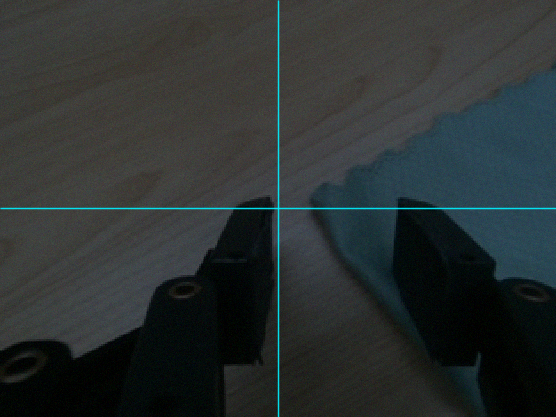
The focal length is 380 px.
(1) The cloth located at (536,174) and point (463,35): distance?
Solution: 66 millimeters.
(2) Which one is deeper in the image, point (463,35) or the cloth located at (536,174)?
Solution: Point (463,35).
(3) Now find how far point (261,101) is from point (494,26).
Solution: 100 millimeters.
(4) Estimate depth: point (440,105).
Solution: 133 millimeters.
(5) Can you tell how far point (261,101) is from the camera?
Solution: 142 millimeters.
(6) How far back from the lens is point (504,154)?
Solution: 122 millimeters.
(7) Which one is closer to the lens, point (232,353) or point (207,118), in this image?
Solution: Point (232,353).
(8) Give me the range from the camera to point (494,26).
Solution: 148 millimeters.
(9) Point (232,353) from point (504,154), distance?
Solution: 108 millimeters.
